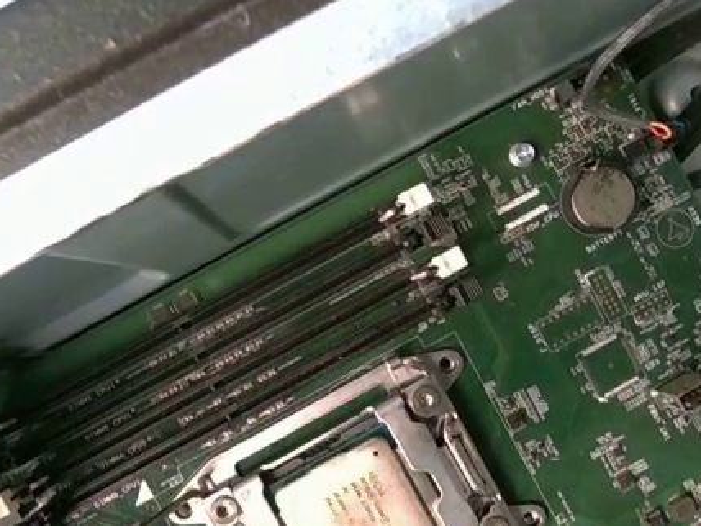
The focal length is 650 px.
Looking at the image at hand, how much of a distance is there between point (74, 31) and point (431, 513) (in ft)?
0.58

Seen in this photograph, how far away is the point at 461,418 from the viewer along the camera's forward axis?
0.20 meters

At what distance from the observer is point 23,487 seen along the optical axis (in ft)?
0.60

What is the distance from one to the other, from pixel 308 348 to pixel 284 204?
0.05m

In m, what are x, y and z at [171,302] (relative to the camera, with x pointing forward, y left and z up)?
(0.198, 0.056, -0.012)

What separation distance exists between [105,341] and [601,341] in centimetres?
15.6

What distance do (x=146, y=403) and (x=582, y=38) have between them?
166mm

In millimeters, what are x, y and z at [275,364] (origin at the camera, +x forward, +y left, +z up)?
(198, 23, -31)

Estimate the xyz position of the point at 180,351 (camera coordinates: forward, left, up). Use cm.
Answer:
(19.7, 5.2, -2.7)

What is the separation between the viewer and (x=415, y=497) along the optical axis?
0.633 ft

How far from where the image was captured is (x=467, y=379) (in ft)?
0.67

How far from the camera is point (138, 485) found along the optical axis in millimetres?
195

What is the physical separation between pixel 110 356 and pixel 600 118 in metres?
0.17

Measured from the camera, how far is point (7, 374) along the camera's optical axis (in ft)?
0.64

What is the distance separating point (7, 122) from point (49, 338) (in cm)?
15.9

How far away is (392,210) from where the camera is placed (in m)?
0.20

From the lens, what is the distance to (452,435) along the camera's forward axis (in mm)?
197

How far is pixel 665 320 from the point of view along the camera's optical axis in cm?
20.8
